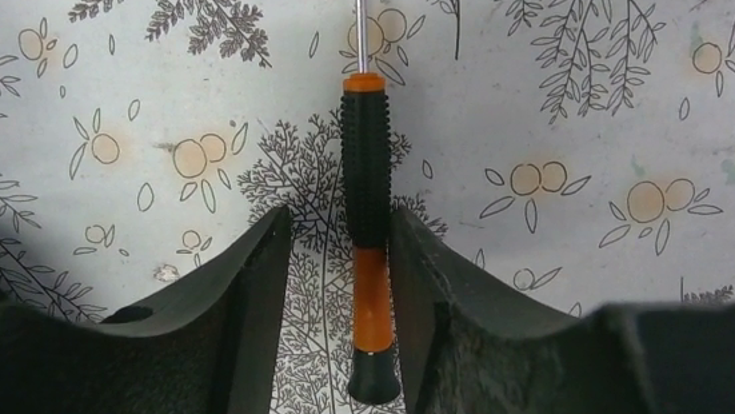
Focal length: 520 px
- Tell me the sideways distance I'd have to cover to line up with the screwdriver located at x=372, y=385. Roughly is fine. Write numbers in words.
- one centimetre right
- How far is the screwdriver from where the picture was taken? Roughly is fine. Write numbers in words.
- fifteen centimetres
